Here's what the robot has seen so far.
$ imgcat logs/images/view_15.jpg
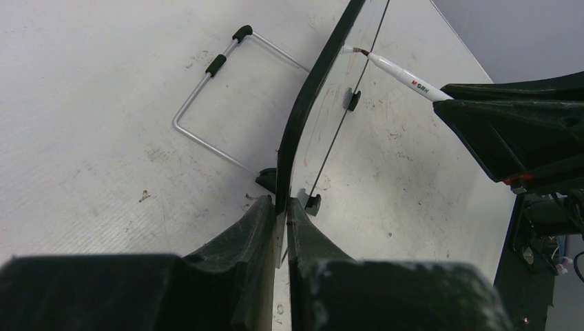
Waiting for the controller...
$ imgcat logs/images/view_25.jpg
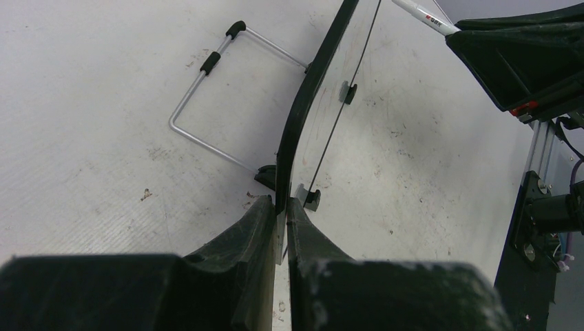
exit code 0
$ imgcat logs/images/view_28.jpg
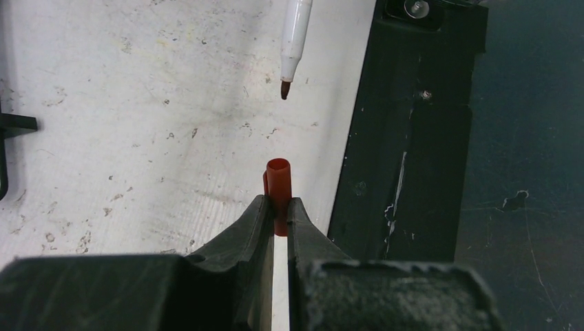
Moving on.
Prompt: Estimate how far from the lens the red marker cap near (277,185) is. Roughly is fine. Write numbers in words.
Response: thirteen centimetres

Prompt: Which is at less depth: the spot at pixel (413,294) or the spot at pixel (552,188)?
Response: the spot at pixel (413,294)

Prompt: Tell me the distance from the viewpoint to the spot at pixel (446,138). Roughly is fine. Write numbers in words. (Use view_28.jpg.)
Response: thirty-three centimetres

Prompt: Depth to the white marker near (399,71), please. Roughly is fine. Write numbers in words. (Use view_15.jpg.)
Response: twenty-three centimetres

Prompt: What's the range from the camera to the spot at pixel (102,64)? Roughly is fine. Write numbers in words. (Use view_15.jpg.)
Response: twenty-seven centimetres

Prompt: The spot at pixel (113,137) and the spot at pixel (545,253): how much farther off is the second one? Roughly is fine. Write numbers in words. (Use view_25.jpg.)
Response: twenty-six centimetres

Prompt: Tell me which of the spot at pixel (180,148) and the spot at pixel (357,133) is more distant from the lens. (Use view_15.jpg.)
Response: the spot at pixel (357,133)

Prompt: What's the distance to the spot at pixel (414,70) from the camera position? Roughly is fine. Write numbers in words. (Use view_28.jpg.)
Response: thirty-four centimetres

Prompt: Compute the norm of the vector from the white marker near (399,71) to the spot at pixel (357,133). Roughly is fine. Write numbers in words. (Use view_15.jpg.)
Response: sixteen centimetres

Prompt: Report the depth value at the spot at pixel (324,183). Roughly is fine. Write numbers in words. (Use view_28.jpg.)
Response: thirty-one centimetres

